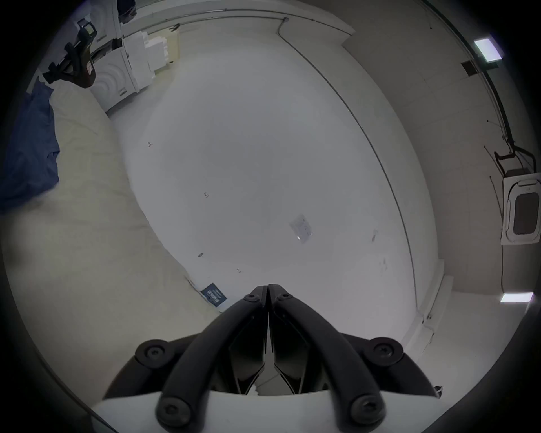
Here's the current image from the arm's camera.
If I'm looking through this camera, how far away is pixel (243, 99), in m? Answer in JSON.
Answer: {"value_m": 1.272}
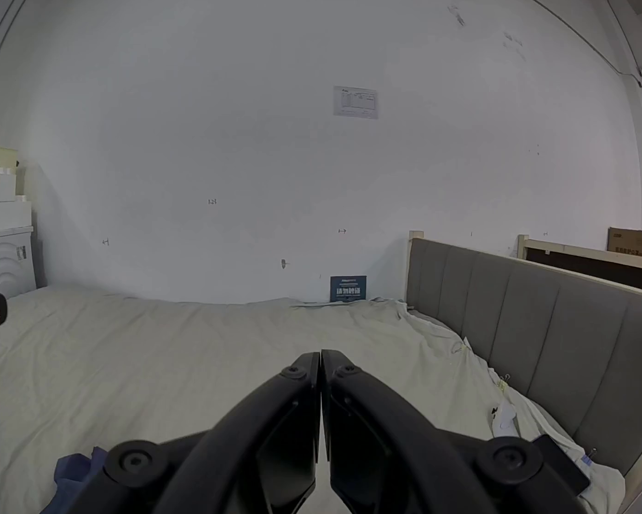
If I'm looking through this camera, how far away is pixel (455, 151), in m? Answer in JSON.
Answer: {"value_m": 1.216}
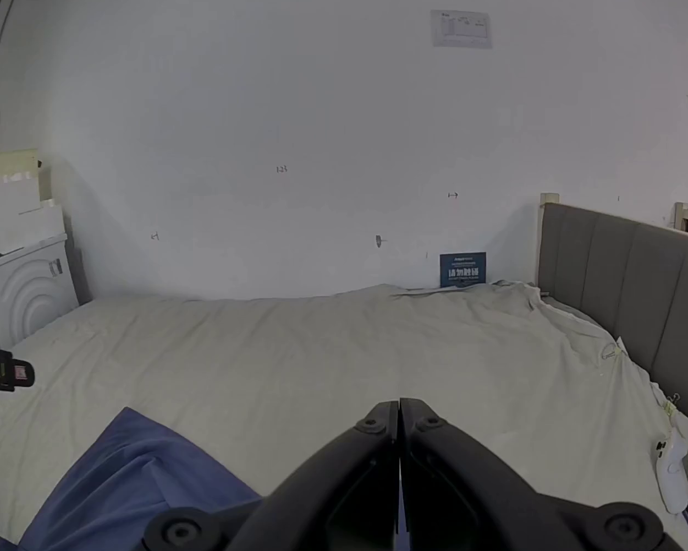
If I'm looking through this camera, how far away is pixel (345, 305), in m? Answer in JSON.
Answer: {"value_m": 1.020}
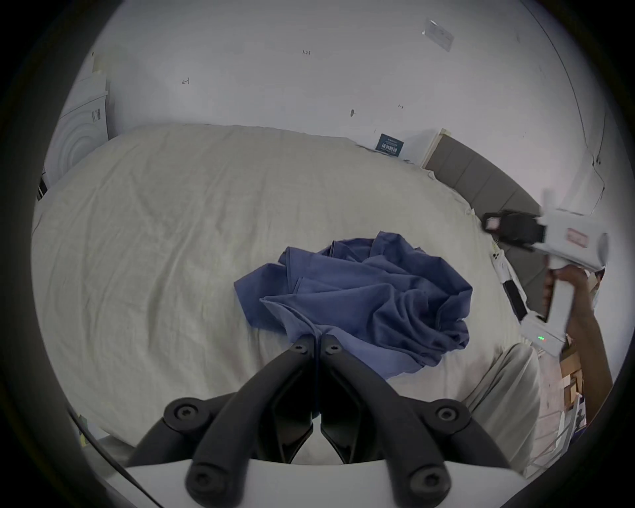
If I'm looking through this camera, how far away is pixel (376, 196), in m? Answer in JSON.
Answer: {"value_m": 0.512}
